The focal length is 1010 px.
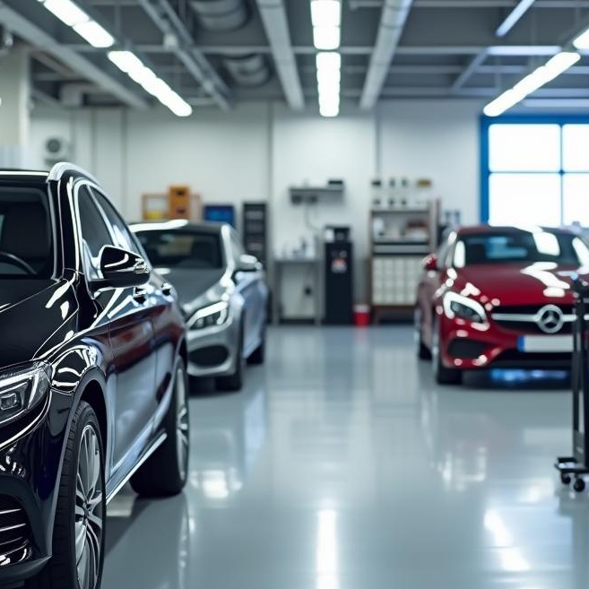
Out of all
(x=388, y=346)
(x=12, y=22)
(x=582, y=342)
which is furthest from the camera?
(x=388, y=346)

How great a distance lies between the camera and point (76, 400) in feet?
9.19

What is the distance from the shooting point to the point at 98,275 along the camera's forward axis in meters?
3.45

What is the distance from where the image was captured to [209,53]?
13107 mm

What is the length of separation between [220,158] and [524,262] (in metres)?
9.69

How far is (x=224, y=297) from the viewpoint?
7.70 meters

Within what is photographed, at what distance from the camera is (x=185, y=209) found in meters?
17.0

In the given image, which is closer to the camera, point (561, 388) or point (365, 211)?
point (561, 388)

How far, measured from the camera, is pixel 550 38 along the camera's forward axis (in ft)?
41.6

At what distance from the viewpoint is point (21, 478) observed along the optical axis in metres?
2.50

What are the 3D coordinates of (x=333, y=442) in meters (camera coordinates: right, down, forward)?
(0.23, 0.86, 5.93)

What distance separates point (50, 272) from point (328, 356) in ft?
26.7

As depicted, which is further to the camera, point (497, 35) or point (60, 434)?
point (497, 35)

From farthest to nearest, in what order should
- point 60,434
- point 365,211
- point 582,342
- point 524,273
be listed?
1. point 365,211
2. point 524,273
3. point 582,342
4. point 60,434

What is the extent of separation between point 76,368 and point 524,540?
195 centimetres

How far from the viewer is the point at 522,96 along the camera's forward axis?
1388 cm

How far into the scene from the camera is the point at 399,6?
925 centimetres

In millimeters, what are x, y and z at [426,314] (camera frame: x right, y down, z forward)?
(1211, 181, 9293)

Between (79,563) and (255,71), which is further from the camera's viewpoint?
(255,71)

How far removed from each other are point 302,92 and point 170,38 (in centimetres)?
601

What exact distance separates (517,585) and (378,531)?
801 millimetres

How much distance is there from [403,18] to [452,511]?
21.5ft

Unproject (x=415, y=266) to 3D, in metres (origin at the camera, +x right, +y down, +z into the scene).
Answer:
(1.96, -0.45, 16.36)
